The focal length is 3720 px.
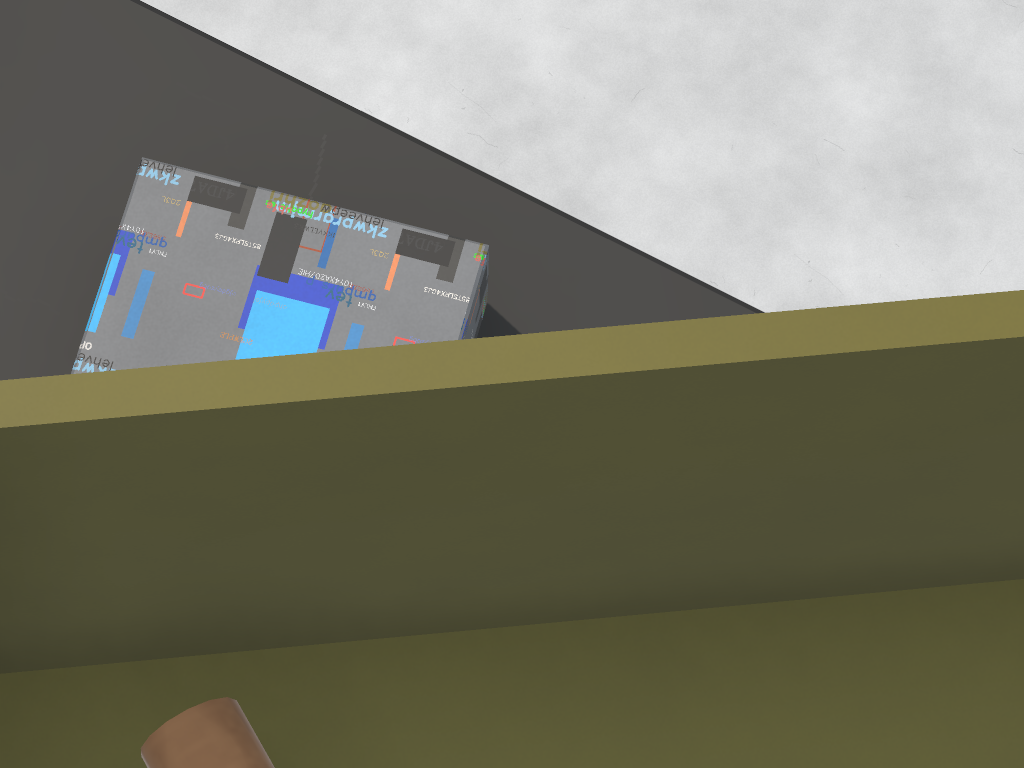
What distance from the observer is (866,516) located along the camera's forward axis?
0.826 metres

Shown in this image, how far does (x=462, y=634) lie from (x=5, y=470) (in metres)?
0.169

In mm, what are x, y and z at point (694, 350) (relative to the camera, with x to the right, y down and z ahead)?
(36, -7, 725)

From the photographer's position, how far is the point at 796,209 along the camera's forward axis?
1.820 m

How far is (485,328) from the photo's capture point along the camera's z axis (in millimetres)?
908

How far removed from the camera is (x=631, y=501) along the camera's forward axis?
2.621 ft

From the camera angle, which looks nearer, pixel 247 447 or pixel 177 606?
pixel 247 447

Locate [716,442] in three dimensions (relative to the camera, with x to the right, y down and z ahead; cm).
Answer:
(4.2, 1.2, 76.8)

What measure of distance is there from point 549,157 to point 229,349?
97.1 centimetres

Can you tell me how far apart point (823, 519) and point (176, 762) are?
15.4cm

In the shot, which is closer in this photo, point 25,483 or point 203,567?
point 25,483

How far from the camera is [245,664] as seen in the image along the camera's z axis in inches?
34.41

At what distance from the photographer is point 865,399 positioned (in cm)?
75.2

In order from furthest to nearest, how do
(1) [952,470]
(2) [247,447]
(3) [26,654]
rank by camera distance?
(3) [26,654] > (1) [952,470] > (2) [247,447]

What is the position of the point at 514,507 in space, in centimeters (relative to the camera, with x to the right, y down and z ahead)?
(0.1, 2.6, 79.5)

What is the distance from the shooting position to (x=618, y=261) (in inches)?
36.01

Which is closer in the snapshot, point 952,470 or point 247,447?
point 247,447

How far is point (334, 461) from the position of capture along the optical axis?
755mm

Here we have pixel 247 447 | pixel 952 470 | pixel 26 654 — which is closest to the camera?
pixel 247 447

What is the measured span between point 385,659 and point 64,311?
119 mm

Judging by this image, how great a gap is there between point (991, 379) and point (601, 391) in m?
0.081

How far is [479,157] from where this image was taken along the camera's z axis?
182.6 centimetres

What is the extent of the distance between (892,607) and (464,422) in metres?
0.179
